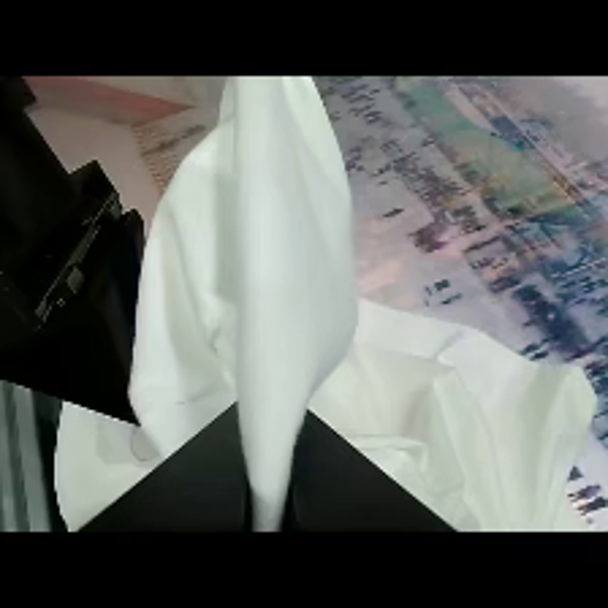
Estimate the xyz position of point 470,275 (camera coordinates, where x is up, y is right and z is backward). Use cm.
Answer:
(5.2, 17.2, -51.8)

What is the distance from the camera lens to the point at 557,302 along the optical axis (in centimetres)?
48.8

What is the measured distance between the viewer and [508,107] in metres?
0.628

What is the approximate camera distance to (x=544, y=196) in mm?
552

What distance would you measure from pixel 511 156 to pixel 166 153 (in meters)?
0.354

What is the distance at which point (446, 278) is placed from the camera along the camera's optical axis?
52.2 centimetres

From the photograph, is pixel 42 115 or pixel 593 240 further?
pixel 42 115

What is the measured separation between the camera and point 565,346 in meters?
0.466

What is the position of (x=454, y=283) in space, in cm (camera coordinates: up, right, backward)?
(4.5, 15.8, -51.7)

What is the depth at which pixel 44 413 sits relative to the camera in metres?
0.506

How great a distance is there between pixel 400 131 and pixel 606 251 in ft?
0.775

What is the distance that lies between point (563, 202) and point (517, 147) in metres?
0.082

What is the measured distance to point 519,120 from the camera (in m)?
0.614

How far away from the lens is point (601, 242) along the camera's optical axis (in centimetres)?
51.4

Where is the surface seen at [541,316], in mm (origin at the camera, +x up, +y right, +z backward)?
(17, 216, -484)

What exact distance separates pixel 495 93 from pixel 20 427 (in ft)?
1.837

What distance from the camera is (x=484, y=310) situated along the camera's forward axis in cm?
49.6

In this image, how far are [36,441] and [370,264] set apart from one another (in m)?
0.313

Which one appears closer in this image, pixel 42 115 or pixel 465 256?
pixel 465 256

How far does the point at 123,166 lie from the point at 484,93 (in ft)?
1.278
